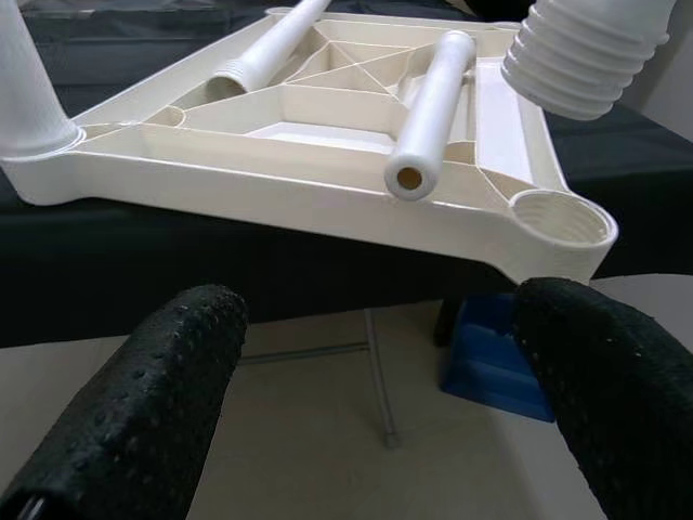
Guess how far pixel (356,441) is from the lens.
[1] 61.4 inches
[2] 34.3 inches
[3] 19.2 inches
[2] 34.3 inches
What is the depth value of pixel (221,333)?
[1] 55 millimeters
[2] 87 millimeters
[2] 87 millimeters
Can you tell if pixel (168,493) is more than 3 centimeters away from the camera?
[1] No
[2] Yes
[2] Yes
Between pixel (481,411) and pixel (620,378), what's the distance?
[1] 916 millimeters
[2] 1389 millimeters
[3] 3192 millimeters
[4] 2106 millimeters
[1] 916 millimeters
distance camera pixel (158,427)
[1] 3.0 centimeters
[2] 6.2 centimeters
[2] 6.2 centimeters
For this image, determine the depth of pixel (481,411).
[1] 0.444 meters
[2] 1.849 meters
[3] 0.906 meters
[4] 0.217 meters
[3] 0.906 meters
